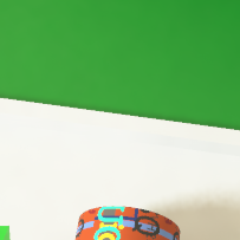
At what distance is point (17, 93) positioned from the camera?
0.733 ft

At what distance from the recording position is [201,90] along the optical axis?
0.744 feet

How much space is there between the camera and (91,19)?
9.67 inches

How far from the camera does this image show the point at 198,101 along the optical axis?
22.4 cm

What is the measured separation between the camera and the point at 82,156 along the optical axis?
0.673ft
